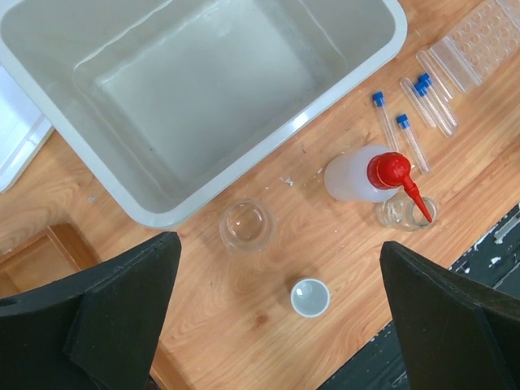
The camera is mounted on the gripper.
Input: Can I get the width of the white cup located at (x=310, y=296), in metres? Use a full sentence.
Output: The breadth of the white cup located at (x=310, y=296) is about 0.044 metres.
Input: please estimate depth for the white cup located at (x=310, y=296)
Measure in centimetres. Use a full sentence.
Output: Along the camera's viewing axis, the white cup located at (x=310, y=296) is 41.3 centimetres out.
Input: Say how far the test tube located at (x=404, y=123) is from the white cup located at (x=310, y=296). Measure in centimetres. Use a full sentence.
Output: As the crow flies, the test tube located at (x=404, y=123) to the white cup located at (x=310, y=296) is 24.5 centimetres.
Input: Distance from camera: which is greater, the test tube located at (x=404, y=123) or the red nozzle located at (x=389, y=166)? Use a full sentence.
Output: Checking the test tube located at (x=404, y=123) against the red nozzle located at (x=389, y=166), the farther from the camera turns out to be the test tube.
